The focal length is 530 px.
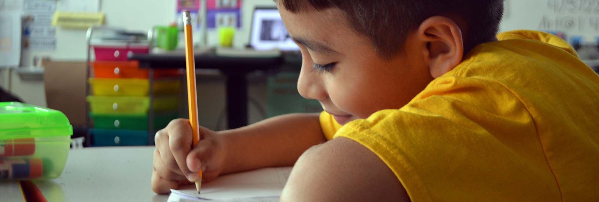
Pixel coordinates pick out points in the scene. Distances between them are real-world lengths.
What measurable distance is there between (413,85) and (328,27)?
0.09m

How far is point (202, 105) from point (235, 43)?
1.47ft

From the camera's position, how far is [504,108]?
350mm

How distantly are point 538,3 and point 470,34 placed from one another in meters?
2.79

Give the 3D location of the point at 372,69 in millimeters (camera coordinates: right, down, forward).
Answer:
(63, -27, 456)

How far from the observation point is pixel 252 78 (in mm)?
3318

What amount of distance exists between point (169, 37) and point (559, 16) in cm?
214

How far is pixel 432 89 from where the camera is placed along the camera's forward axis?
382 mm

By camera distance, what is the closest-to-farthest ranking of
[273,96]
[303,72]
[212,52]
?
[303,72] < [212,52] < [273,96]

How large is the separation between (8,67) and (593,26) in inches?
140

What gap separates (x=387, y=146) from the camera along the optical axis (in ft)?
1.02

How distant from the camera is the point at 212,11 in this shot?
333 cm

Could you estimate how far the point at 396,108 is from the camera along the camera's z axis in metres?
0.49

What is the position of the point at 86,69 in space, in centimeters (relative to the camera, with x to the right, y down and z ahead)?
(-124, -18, 307)

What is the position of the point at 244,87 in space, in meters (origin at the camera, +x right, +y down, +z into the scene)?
(-0.27, -0.07, 2.61)

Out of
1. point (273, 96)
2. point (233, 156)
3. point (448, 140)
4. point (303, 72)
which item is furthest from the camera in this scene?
point (273, 96)

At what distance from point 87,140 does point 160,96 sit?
1.57 feet

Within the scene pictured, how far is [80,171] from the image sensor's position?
2.06 feet

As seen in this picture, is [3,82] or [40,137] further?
[3,82]

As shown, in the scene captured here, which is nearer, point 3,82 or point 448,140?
point 448,140

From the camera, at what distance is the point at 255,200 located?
0.49 m

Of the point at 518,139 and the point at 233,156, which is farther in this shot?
the point at 233,156

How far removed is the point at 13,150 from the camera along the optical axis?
0.55 meters
